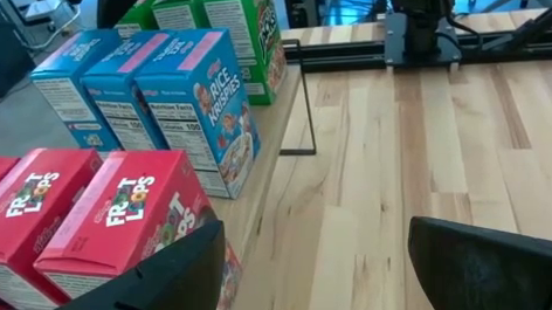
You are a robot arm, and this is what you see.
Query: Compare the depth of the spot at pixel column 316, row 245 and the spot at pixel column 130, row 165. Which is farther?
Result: The spot at pixel column 316, row 245.
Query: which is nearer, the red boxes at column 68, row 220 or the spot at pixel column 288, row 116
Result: The red boxes at column 68, row 220.
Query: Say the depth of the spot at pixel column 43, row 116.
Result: 253.3cm.
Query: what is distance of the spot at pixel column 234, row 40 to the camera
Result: 37.2cm.
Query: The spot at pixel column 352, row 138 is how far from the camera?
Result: 57.6cm.
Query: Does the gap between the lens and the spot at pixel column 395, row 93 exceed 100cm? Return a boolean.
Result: False
